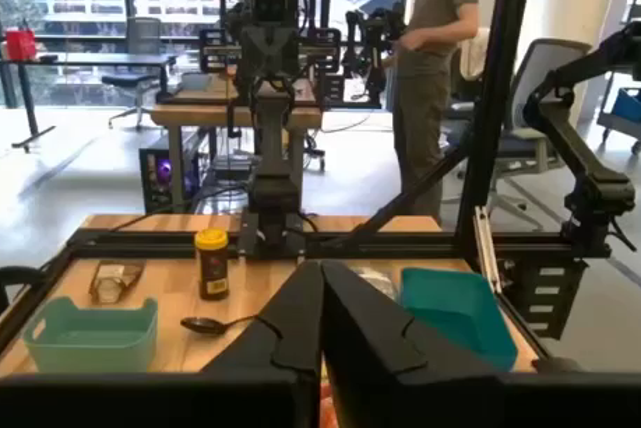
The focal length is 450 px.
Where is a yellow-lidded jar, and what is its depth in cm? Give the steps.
Location: (211, 239)
Edge pixels: (211, 228), (211, 300)
Size in the image = 300 − 228 = 72 px
Real size ≈ 11.4 cm
Depth = focal length × real size / size in the image = 450 × 11.4 / 72 = 71.2 cm
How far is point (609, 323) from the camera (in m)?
2.009
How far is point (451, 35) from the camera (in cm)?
174.6
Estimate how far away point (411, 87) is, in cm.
187.7
